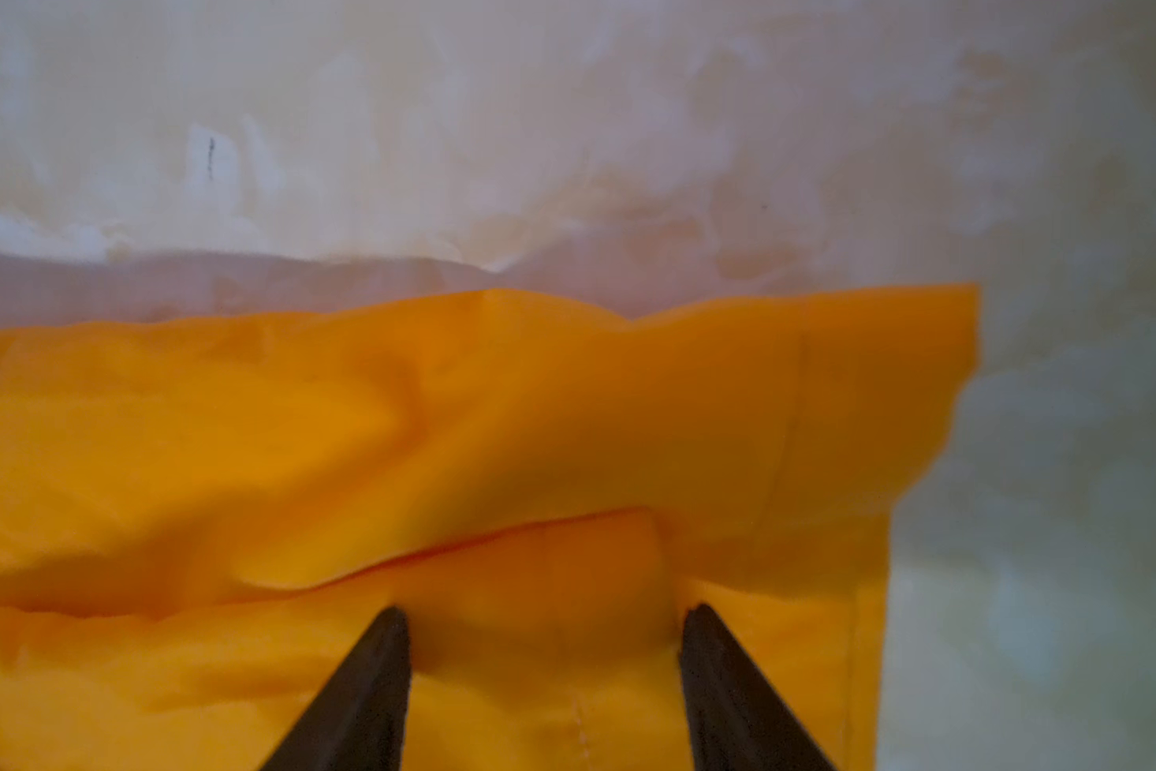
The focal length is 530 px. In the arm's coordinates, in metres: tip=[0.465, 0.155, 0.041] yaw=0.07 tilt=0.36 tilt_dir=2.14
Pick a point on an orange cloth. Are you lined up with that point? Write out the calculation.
Orange cloth: at (112, 525)
Going straight down, the gripper lands at: (553, 562)
Gap right in the picture ~ -0.102 m
Gap up in the picture ~ 0.004 m
Picture right, in the arm's axes = (cos(yaw), sin(yaw)) = (cos(0.07), sin(0.07)) = (0.998, 0.070)
Picture up, in the arm's axes = (-sin(yaw), cos(yaw)) = (-0.070, 0.998)
Move = gap right * picture right + gap up * picture up = -0.102 * (0.998, 0.070) + 0.004 * (-0.070, 0.998) = (-0.102, -0.003) m
New position = tip + move = (0.465, 0.155) + (-0.102, -0.003) = (0.363, 0.152) m
Distance to move = sqrt((-0.102)**2 + (-0.003)**2) = 0.102 m
Lined up (within 0.02 m)? 0.102 >= 0.02, so no
